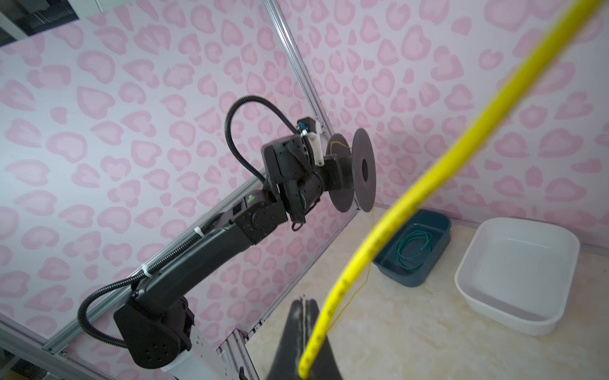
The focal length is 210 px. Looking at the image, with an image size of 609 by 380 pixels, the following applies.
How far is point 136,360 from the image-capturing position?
0.32 meters

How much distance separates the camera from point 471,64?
462 mm

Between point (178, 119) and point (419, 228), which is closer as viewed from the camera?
point (178, 119)

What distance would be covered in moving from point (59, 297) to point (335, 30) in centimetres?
101.7

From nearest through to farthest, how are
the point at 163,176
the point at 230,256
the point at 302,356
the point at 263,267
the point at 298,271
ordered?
the point at 302,356
the point at 230,256
the point at 163,176
the point at 263,267
the point at 298,271

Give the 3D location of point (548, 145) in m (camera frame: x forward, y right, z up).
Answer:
(0.443, 0.513, 0.090)

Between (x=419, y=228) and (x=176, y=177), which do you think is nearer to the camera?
(x=176, y=177)

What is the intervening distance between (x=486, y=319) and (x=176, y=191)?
854mm

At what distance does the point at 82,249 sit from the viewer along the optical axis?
1.836 ft

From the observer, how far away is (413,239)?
70.6 cm

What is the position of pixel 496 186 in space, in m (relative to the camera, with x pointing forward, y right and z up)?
(0.562, 0.512, 0.013)

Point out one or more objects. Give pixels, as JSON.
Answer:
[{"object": "grey spool", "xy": [365, 145]}]

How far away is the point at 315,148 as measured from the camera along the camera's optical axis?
1.415ft

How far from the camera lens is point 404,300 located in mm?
577

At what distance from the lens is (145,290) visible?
0.31 metres

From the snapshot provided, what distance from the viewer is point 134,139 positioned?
592 mm

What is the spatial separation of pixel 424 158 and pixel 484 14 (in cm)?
34.9

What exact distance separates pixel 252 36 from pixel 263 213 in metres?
0.66
